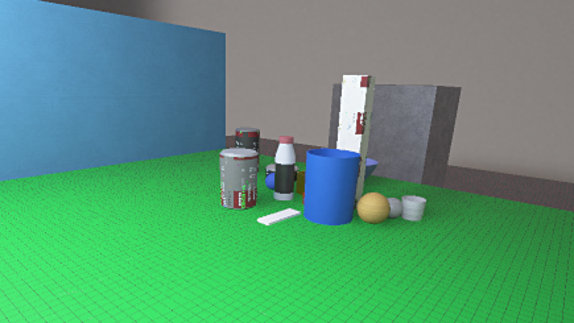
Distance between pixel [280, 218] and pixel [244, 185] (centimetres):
9.6 centimeters
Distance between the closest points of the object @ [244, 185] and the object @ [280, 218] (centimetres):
5.5 centimeters
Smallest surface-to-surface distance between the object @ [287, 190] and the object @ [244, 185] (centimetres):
5.3 centimeters
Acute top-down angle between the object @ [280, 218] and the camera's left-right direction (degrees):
49 deg
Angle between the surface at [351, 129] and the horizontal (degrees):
90 deg
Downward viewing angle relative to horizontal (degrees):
11 deg
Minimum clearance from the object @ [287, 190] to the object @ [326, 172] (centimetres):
7.0 centimeters
